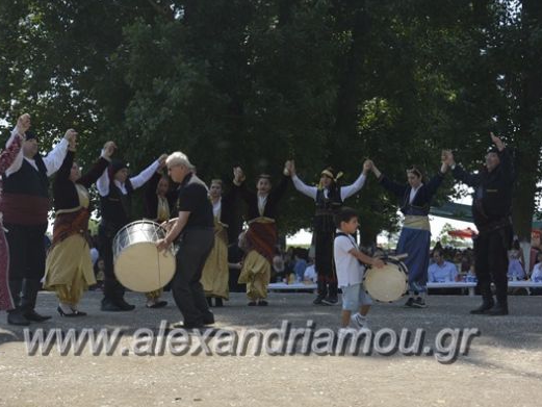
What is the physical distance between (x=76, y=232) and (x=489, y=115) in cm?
1211

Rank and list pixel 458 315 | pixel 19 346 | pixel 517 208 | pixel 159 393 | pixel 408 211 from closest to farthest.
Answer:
pixel 159 393 < pixel 19 346 < pixel 458 315 < pixel 408 211 < pixel 517 208

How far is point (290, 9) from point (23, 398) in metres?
15.3

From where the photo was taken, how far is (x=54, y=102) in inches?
892

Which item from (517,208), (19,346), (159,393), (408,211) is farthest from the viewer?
(517,208)

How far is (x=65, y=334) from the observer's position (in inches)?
360

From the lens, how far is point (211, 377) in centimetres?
682

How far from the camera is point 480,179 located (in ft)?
39.6

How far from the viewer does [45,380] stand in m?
6.68

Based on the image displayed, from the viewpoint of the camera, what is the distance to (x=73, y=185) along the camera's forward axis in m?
11.3

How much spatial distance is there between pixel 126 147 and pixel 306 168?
401cm

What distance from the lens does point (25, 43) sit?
74.0ft

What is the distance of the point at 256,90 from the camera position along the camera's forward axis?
65.4ft

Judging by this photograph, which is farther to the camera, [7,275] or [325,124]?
[325,124]

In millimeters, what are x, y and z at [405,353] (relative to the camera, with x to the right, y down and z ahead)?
(1116, 1247, 8028)

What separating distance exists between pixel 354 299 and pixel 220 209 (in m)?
4.41

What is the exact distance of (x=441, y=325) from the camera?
393 inches

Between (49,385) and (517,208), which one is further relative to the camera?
(517,208)

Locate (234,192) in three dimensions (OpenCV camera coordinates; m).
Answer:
(-0.51, -0.16, 13.54)

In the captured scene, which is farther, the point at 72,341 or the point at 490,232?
the point at 490,232

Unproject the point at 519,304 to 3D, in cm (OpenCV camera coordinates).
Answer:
(355, 144, 1384)

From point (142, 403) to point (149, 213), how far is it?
23.5 feet

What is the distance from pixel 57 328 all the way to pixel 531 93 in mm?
14551
